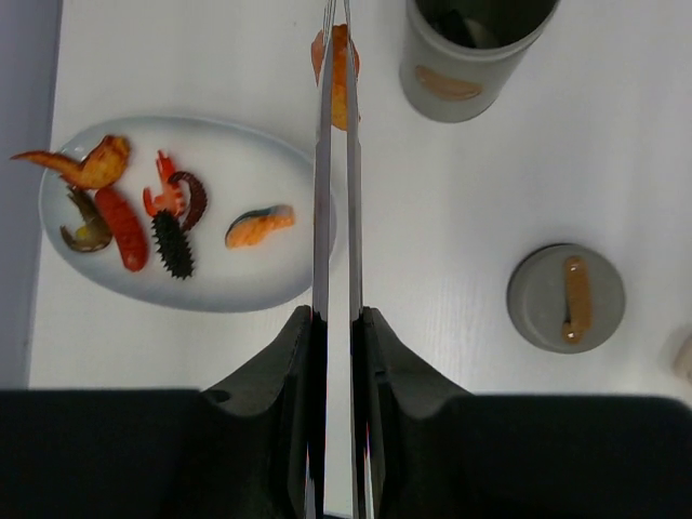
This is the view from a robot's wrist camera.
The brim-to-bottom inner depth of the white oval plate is 2.3 cm.
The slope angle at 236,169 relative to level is 3°.
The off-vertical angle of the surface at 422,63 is 1°.
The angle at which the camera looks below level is 84°.
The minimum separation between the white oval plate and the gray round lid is 19.6 cm.
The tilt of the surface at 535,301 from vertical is 85°.
